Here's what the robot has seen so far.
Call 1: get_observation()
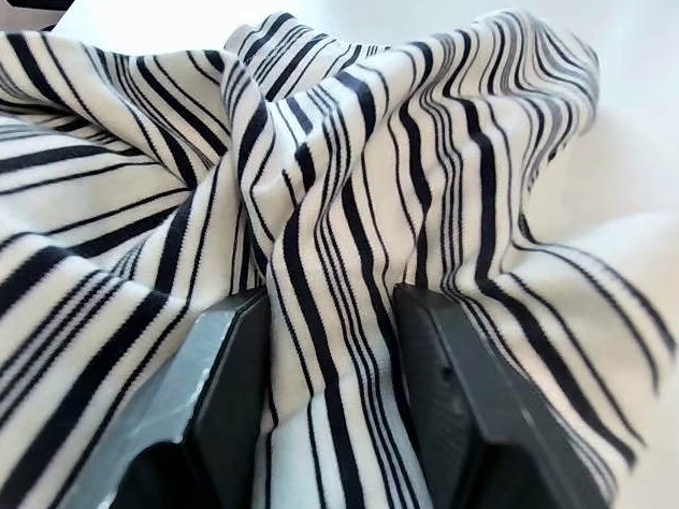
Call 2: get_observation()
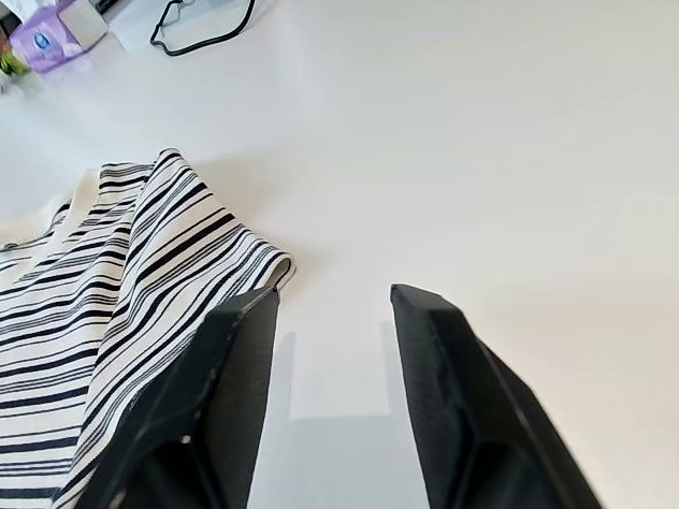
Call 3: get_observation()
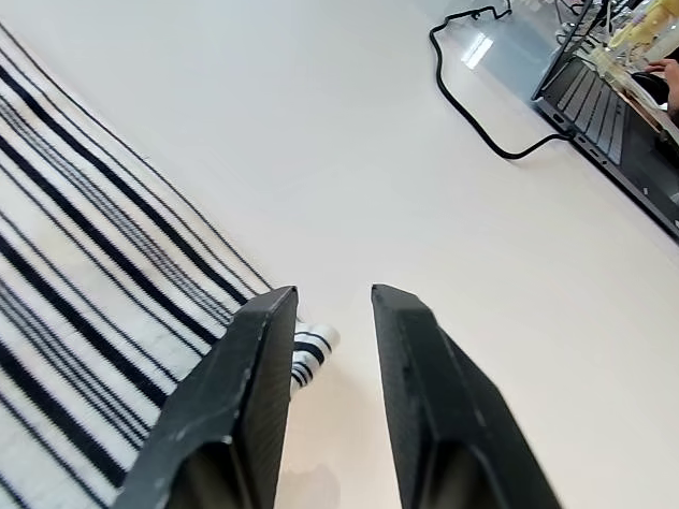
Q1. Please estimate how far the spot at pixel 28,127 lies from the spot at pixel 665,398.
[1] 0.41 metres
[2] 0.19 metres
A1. 1

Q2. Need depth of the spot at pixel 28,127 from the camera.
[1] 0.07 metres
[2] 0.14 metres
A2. 2

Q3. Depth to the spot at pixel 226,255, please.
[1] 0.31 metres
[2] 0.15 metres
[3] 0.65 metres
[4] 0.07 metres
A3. 2

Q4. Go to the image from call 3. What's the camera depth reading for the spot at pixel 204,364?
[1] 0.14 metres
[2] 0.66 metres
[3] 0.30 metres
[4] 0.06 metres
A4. 4

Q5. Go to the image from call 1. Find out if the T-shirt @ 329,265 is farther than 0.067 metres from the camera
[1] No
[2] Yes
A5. 2

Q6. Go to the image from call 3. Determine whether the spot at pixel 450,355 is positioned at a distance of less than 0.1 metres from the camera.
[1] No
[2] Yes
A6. 2

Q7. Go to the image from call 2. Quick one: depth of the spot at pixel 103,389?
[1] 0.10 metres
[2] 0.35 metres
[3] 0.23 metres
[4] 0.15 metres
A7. 4

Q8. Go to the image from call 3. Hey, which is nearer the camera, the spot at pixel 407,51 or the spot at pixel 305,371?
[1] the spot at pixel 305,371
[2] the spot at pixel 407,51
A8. 1

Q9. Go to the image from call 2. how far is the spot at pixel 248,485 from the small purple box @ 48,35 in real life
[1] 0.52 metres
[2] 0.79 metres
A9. 2

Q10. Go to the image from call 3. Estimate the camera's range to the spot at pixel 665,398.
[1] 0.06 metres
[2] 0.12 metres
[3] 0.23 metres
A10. 3

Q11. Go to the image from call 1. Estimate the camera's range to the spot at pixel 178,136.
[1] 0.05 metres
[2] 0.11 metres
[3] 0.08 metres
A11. 2

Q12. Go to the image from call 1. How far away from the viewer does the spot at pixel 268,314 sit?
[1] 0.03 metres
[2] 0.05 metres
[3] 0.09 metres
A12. 3

